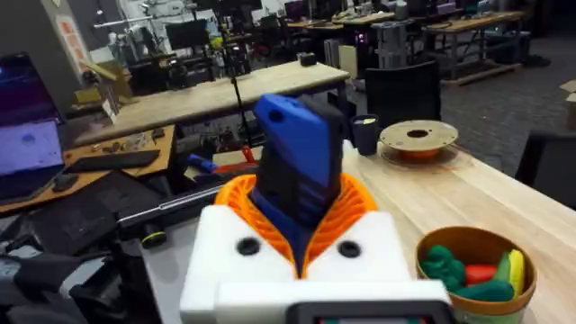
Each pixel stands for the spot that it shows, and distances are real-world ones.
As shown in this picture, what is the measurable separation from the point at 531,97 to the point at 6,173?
429.3cm

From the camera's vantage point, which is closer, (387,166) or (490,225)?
(490,225)

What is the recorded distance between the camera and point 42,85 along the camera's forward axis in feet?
5.28

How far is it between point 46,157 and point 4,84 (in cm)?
38.0

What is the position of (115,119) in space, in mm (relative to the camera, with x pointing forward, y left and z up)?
(2263, 1214, 262)

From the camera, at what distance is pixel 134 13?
15.487 feet

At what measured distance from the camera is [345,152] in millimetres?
995

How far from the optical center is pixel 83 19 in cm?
435.1

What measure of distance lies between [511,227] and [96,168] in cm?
153.9

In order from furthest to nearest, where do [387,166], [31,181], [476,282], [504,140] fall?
[504,140]
[31,181]
[387,166]
[476,282]

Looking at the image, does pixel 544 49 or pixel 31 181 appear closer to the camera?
pixel 31 181

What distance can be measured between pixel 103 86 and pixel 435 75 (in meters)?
2.25

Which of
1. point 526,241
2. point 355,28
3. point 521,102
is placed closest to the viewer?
point 526,241

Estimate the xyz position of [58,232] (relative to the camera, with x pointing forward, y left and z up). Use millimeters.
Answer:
(862, 615, -199)

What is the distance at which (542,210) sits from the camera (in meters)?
0.63

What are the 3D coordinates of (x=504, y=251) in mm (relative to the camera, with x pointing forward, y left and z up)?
(454, -294, -131)

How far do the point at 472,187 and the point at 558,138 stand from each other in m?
0.40

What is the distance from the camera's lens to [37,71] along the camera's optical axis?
1589 mm

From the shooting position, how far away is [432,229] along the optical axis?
0.63m

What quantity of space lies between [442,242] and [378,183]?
32.7 centimetres

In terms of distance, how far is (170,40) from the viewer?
465.0 centimetres

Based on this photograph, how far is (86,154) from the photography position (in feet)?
5.50
